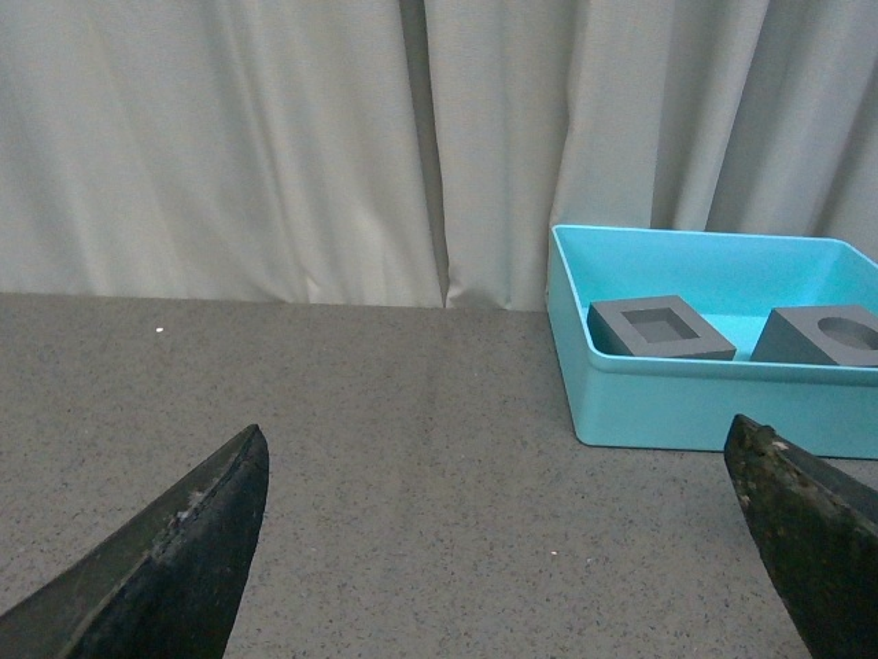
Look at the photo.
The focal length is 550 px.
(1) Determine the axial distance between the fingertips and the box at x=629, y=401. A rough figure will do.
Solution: 27 cm
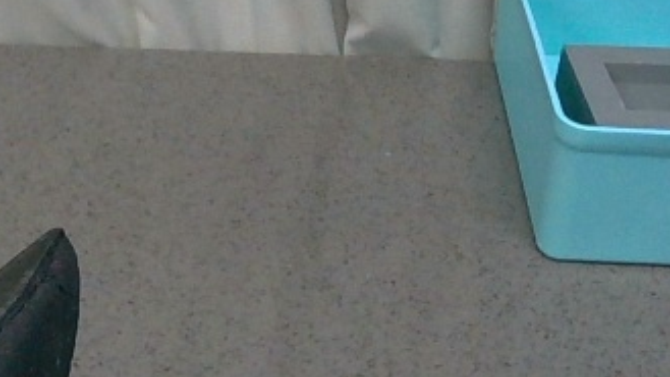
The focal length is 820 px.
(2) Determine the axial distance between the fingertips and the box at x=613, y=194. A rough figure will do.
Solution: 27 cm
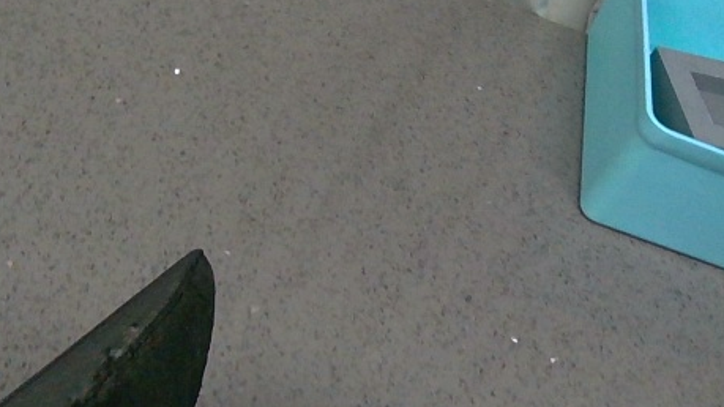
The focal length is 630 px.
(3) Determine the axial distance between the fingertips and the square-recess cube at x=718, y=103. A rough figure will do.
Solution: 31 cm
